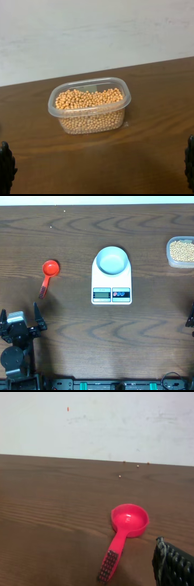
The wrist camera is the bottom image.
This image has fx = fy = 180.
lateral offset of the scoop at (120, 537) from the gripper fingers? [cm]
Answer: 7.9 cm to the right.
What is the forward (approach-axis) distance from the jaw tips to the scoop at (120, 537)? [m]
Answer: About 0.154 m.
